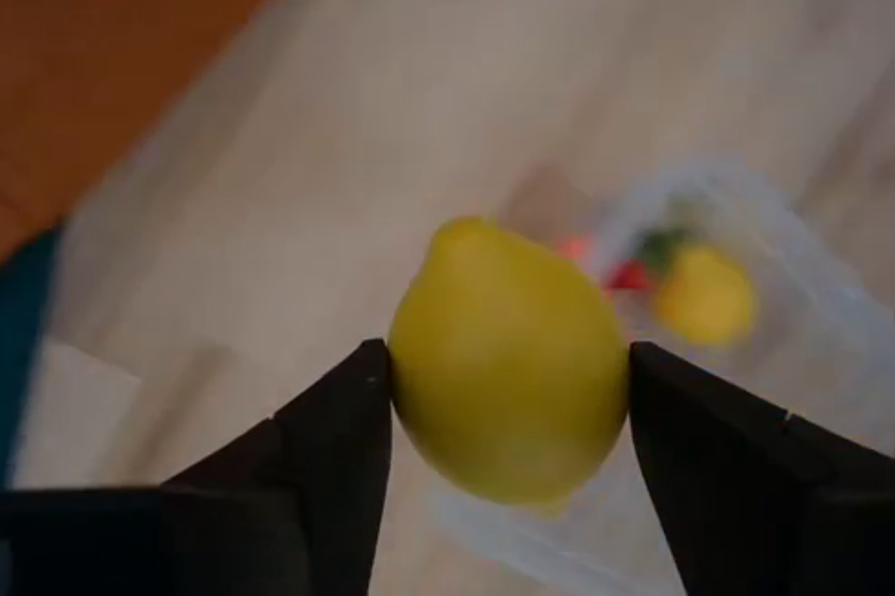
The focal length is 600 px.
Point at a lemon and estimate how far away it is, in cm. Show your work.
Pixel: (508, 349)
Edges: (397, 314), (620, 426)
Span in pixels = √((620 - 397)² + (426 - 314)²) = 250 px
Real span ≈ 4.2 cm
Distance from the camera = focal length × real span / span in pixels = 600 × 4.2 / 250 = 10.1 cm
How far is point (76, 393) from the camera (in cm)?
22.7
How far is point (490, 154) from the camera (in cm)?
25.0
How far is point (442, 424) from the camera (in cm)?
9.7
